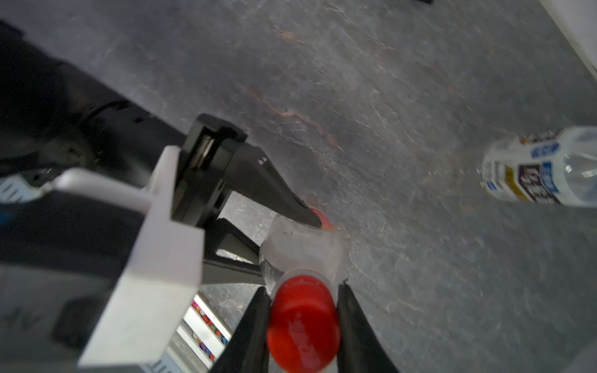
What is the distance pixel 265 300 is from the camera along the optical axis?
3.10 inches

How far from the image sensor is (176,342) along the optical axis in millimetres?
323

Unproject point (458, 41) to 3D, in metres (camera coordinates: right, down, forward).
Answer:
(0.251, -0.207, 0.331)

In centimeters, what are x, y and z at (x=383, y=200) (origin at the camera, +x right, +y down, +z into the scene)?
(13.1, 2.8, 32.8)

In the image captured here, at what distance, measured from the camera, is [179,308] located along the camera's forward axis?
0.07m

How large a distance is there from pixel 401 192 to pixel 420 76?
0.17 meters

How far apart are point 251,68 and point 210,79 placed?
0.07m

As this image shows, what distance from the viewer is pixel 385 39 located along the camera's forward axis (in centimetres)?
32.7

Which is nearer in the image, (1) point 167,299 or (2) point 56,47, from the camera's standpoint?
(1) point 167,299

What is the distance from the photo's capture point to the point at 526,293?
0.34m

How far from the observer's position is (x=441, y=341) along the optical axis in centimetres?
33.2

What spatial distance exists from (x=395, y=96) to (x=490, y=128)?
0.16 metres

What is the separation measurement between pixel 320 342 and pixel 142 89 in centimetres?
39.8

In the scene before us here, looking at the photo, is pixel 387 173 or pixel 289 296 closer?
pixel 289 296

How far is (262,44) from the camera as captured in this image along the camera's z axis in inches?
12.74

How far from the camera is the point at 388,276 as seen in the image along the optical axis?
329mm

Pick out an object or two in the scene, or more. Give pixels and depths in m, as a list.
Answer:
- red cap (301, 322): 0.074 m
